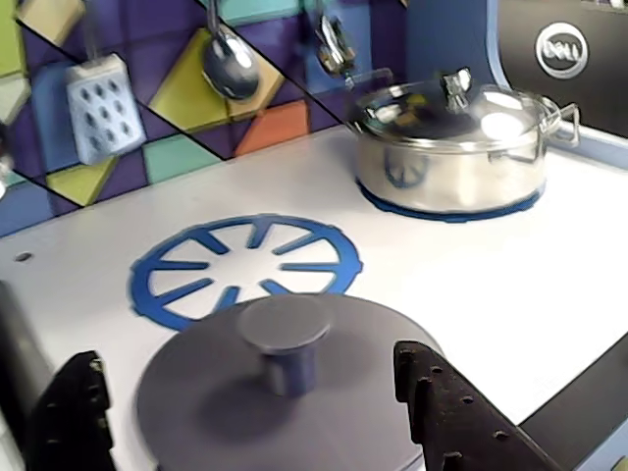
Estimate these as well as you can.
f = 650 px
Give the pixel coordinates of any blue printed burner circle.
(246, 268)

Does this frame include the central knob? Return a boolean.
True

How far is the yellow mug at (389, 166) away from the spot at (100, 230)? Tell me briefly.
I don't see a yellow mug.

shiny silver pot visible? Return a boolean.
True

